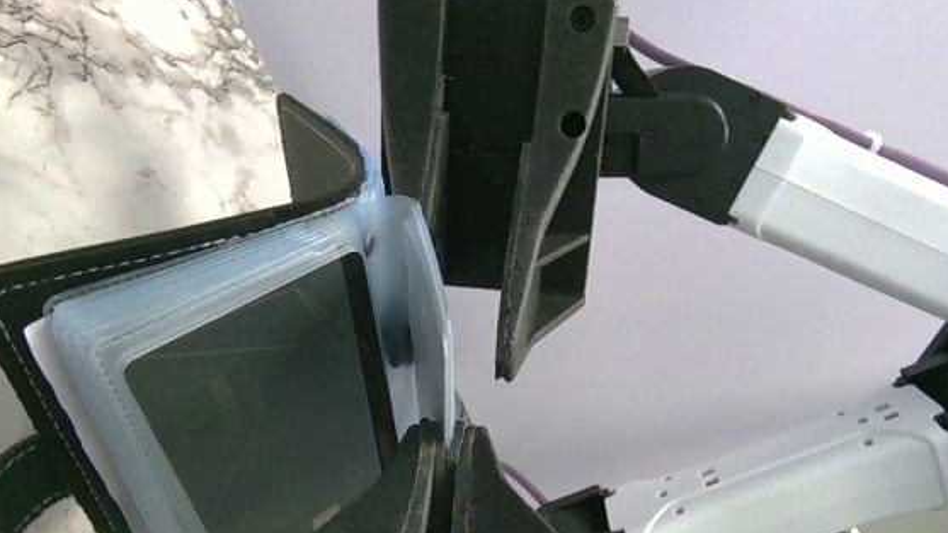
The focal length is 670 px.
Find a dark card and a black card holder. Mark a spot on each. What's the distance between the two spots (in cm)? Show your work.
Dark card: pixel (266, 407), depth: about 15.7 cm
Black card holder: pixel (17, 479), depth: about 19.6 cm
Difference in the image plane: about 9.1 cm
Depth difference = 19.6 - 15.7 = 3.9 cm
Distance = sqrt(difference in the image plane^2 + depth difference^2) = sqrt(9.1^2 + 3.9^2) = 9.9 cm
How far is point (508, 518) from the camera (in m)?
0.09
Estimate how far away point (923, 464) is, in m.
0.35
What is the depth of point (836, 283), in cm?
65.7
